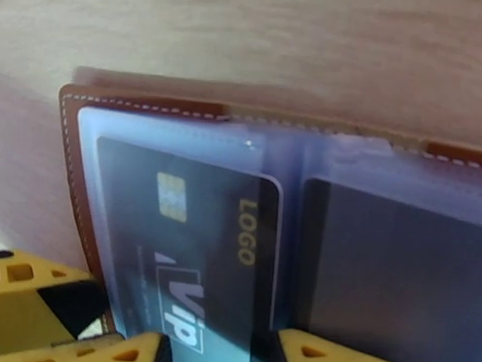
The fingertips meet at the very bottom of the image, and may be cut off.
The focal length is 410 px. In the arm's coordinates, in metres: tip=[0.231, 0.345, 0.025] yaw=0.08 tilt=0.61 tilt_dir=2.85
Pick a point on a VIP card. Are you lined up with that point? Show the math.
VIP card: pixel (201, 258)
Spot straight below the gripper: (238, 332)
Gap right in the image ≈ -0.011 m
Gap up in the image ≈ 0.019 m
Image right, in the arm's axes = (cos(yaw), sin(yaw)) = (cos(0.08), sin(0.08)) = (0.997, 0.080)
Image up, in the arm's axes = (-sin(yaw), cos(yaw)) = (-0.080, 0.997)
Move = gap right × image right + gap up × image up = -0.011 × (0.997, 0.080) + 0.019 × (-0.080, 0.997) = (-0.012, 0.018) m
Goal = tip + move = (0.231, 0.345) + (-0.012, 0.018) = (0.219, 0.363) m
Distance to move = √((-0.012)² + 0.018²) = 0.022 m
Lined up (within 0.02 m)? 0.022 ≥ 0.02, so no
